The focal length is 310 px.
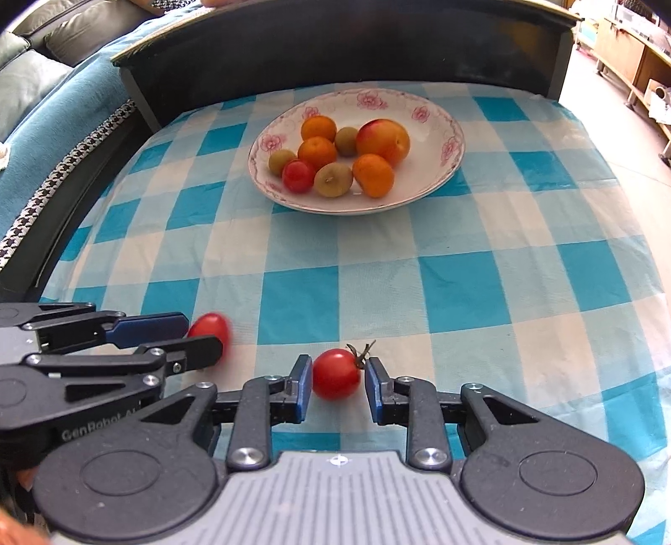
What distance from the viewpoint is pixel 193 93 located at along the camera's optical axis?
1.209 ft

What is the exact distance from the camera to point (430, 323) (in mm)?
188

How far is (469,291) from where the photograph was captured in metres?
0.19

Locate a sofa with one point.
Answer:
(46, 88)

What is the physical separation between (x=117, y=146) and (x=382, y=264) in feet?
1.70

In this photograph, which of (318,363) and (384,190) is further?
(384,190)

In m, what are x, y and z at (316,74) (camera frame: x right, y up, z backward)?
(-0.027, 0.285, -0.336)

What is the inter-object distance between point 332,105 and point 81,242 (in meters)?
0.35

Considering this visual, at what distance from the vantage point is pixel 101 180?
38.6cm

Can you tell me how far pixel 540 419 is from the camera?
6.4cm

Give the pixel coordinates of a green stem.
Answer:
[360,361]

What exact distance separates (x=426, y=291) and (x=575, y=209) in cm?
16.0

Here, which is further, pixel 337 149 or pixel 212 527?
pixel 337 149

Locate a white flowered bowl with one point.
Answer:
(436, 175)

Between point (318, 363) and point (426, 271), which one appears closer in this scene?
point (318, 363)

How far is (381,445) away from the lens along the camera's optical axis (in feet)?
0.52

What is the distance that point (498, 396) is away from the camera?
0.267 feet

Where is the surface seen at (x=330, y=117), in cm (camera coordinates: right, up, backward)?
(-0.7, 18.1, -28.7)

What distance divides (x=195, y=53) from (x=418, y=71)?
30.1 centimetres

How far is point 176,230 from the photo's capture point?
262mm
